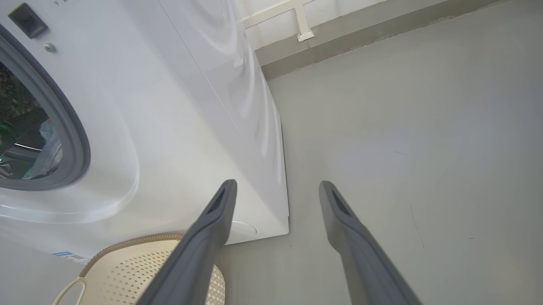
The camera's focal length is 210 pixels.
Work out how far the spot at pixel (488,26) is from the camera's viewpoint. [cm] Reply in plain English.
Answer:
The spot at pixel (488,26) sits about 58.1 centimetres away.
Looking at this photo, what's the depth of the spot at pixel (340,17)? [cm] Reply in plain English.
Answer:
I'd say 83.8 centimetres.
From this vantage point, how far off is the spot at pixel (403,193)? [cm] Reply in plain English.
Answer:
Its depth is about 38.2 centimetres.
